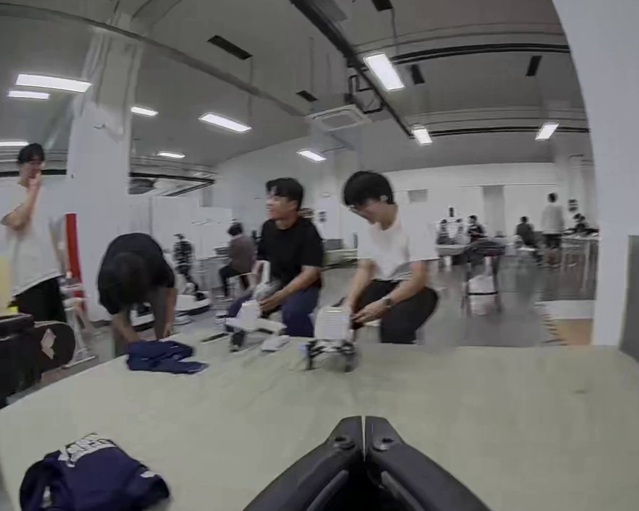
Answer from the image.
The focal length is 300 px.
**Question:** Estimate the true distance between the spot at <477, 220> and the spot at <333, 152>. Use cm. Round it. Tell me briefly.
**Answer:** The 3D distance between the spot at <477, 220> and the spot at <333, 152> comes to 481 cm.

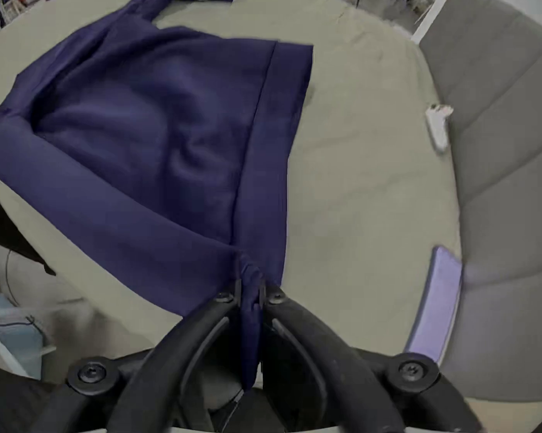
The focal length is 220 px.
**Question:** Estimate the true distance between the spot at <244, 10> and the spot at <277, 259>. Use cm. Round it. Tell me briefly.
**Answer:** The 3D distance between the spot at <244, 10> and the spot at <277, 259> comes to 54 cm.

